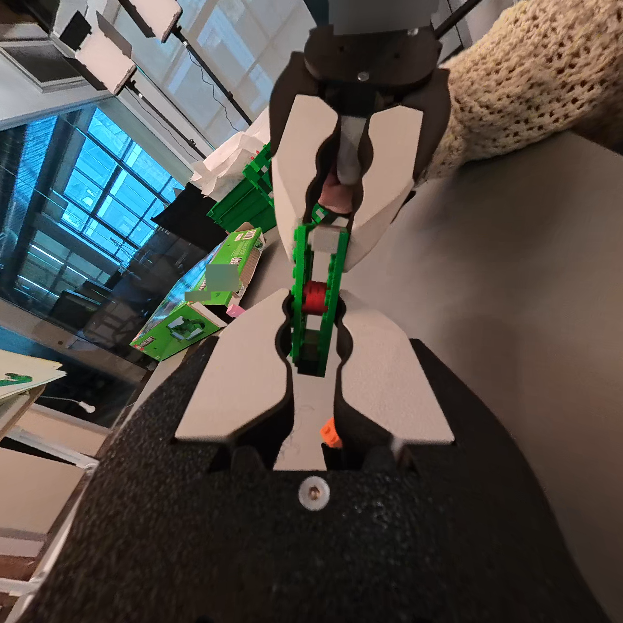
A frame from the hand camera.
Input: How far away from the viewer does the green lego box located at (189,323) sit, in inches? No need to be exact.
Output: approximately 19 in
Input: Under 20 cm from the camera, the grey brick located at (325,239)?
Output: yes
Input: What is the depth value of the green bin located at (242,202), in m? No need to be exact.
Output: approximately 0.63 m
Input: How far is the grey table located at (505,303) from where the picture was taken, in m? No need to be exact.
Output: approximately 0.16 m
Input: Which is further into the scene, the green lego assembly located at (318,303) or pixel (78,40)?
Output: pixel (78,40)
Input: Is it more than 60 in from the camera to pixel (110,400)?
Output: yes
